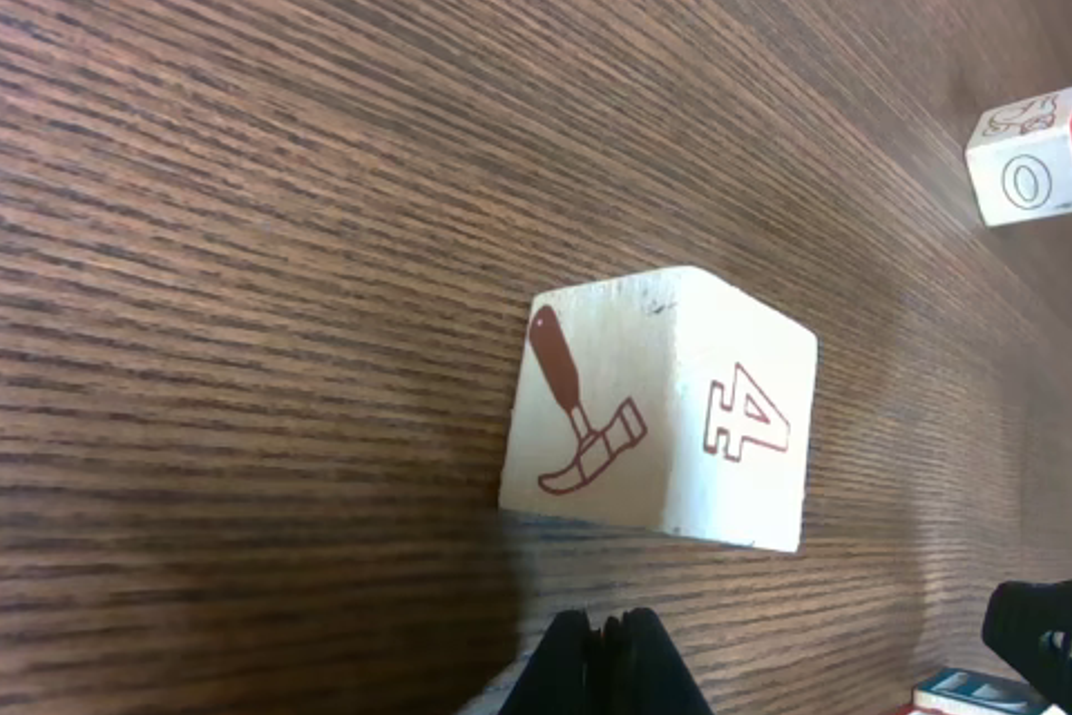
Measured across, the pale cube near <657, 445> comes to four centimetres.
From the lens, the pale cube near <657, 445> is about eight centimetres away.
